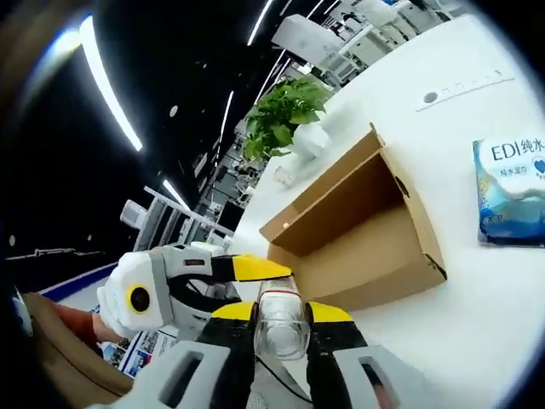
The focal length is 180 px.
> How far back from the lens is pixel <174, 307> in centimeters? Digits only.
14.5
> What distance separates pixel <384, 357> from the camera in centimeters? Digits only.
4.7
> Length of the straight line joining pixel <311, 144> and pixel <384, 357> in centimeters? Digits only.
65.0
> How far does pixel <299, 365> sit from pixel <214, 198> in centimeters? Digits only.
610.8
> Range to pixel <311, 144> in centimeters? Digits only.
60.6
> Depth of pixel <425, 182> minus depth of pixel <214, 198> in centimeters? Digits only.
-560.0
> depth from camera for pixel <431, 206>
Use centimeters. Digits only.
18.1
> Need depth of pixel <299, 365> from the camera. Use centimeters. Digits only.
24.3
